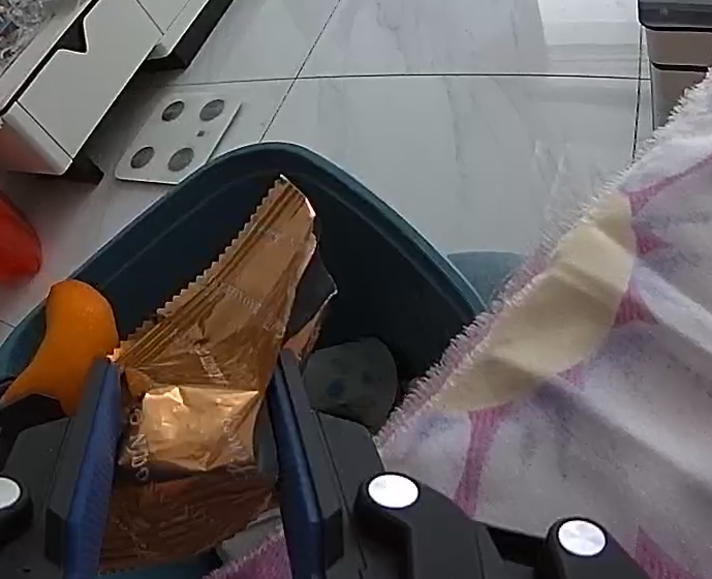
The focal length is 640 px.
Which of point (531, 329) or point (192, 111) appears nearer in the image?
point (531, 329)

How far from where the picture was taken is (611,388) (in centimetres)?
12.3

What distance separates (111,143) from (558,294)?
1541 mm

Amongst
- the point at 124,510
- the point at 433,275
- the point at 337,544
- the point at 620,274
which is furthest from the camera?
the point at 433,275

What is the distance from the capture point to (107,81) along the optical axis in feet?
4.459

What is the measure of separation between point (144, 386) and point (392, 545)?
0.055m

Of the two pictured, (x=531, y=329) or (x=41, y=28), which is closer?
(x=531, y=329)

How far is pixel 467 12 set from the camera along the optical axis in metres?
1.284

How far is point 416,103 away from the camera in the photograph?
3.890 feet

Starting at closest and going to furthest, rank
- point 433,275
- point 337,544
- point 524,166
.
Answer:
point 337,544
point 433,275
point 524,166

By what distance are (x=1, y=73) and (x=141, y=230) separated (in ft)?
4.029

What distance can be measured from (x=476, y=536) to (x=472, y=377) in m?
0.064

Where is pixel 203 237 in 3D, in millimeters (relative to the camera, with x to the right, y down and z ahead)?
(-72, -24, 292)

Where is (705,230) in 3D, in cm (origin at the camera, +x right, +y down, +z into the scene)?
(8.1, -1.1, 12.9)

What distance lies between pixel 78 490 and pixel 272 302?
0.186ft

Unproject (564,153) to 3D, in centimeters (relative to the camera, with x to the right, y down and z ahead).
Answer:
(35.6, -21.2, 100.7)

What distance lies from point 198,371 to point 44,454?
0.112ft

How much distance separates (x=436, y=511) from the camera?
3.22 inches

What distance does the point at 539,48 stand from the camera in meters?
1.152

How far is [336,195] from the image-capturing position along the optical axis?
25.0 centimetres

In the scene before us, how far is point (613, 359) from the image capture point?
0.414 ft

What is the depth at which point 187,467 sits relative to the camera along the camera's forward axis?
0.100 metres
